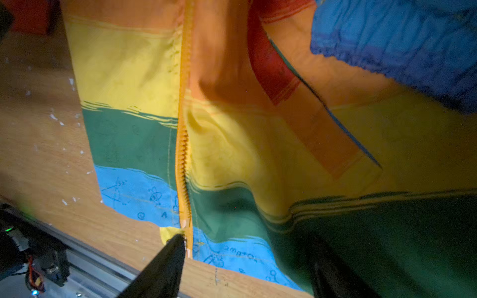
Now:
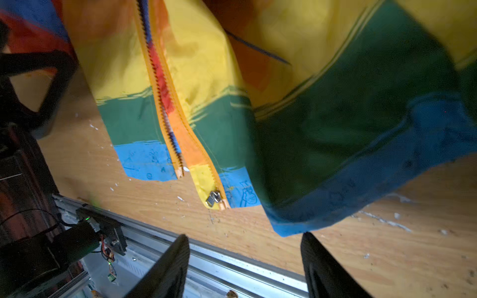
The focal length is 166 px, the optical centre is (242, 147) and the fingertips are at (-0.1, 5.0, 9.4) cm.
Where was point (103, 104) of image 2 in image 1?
[94, 110]
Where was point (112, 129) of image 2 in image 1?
[99, 142]
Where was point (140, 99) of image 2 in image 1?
[156, 124]
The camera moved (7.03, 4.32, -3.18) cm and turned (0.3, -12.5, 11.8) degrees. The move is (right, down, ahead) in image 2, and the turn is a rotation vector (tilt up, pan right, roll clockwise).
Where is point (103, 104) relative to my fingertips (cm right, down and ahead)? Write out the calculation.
Match in image 1: (94, 110)
Lens distortion: small
With the camera's turn undone = (94, 110) rotated by (-0.3, 12.5, -11.8) degrees = (146, 139)
Parallax in x = 146 - 103 = 43 px
Pixels from centre = 146 - 242 = -96 px
Depth = (focal length * move right - pixels from centre * move ahead) / parallax = (166 * 7.03 - (-96) * (-3.18)) / 43 = (1166.98 - 305.28) / 43 = 861.7 / 43 = 20.0 cm
Right of the camera ≈ -16.8 cm
Down from the camera ≈ -4.8 cm
Offset = (right, down, depth) - fingertips = (-16.8, -4.8, 20.0) - (-0.1, 5.0, 9.4) = (-16.7, -9.8, 10.6) cm
Would the fingertips close on that exact spot? no
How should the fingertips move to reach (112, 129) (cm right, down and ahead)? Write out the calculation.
Match in image 1: (99, 142)
Lens distortion: small
With the camera's turn undone = (99, 142) rotated by (-0.3, 12.5, -11.8) degrees = (154, 165)
Parallax in x = 154 - 112 = 42 px
Pixels from centre = 154 - 242 = -88 px
Depth = (focal length * move right - pixels from centre * move ahead) / parallax = (166 * 7.03 - (-88) * (-3.18)) / 42 = (1166.98 - 279.84) / 42 = 887.14 / 42 = 21.1 cm
Right of the camera = (x - centre x) * depth / focal length = (112 - 242) * 21.1 / 166 = -16.5 cm
Down from the camera = (y - centre y) * depth / focal length = (129 - 147) * 21.1 / 166 = -2.3 cm
Offset = (right, down, depth) - fingertips = (-16.5, -2.3, 21.1) - (-0.1, 5.0, 9.4) = (-16.4, -7.3, 11.7) cm
Would the fingertips close on that exact spot? no
